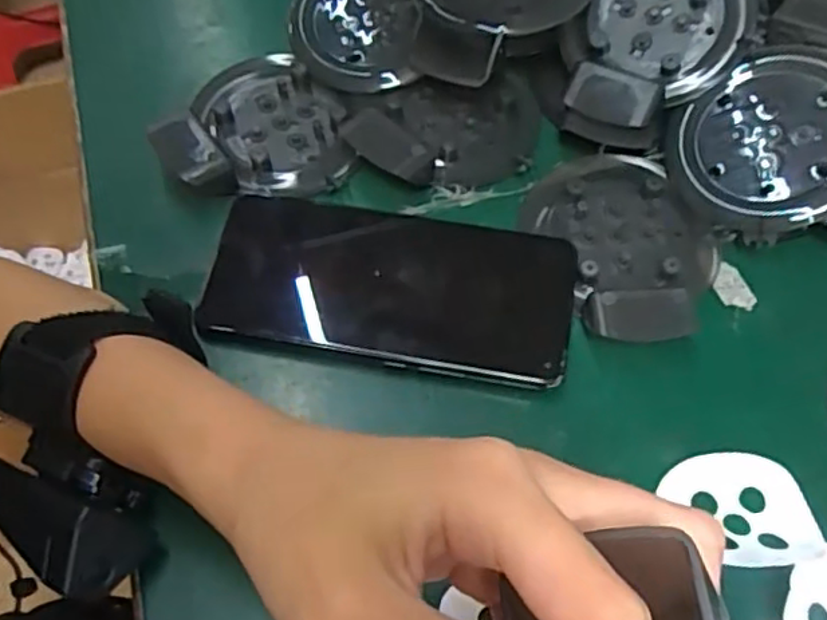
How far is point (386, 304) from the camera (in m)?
0.319
